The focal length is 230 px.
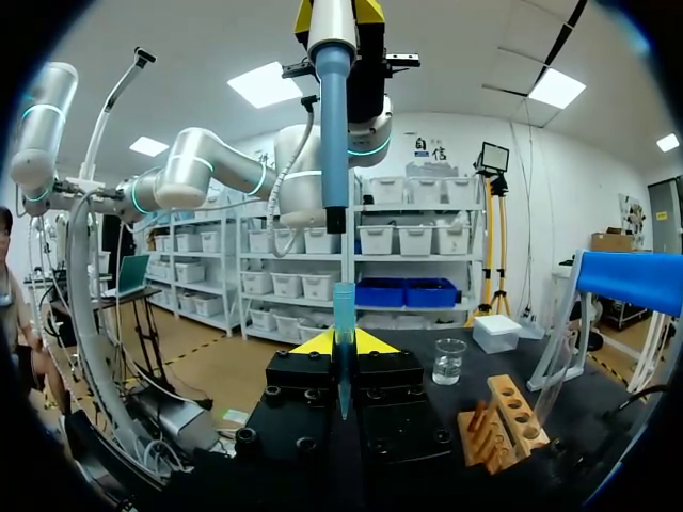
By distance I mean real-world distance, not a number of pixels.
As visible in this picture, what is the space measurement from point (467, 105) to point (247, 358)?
3.525 meters

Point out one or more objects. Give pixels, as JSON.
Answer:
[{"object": "beaker", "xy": [450, 361]}]

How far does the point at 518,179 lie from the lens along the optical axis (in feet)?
6.471

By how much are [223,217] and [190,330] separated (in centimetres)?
149.9

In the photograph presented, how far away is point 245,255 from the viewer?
2153mm

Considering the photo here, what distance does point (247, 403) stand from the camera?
3.722ft

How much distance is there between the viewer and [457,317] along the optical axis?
6.603 ft

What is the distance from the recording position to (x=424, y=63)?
1.402 metres

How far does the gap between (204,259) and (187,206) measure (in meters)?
3.042

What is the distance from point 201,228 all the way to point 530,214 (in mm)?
4446

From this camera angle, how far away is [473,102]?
1.841 m

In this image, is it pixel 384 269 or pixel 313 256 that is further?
pixel 384 269

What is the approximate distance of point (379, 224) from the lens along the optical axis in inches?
90.22

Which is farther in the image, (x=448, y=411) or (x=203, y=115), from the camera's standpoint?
(x=203, y=115)

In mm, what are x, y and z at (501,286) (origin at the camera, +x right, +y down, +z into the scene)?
(1407, 339, 1679)

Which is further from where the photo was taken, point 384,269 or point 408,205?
point 384,269

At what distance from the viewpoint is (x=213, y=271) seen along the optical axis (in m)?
2.835

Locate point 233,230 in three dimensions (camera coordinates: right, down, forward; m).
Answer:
(-1.355, -0.219, 2.458)
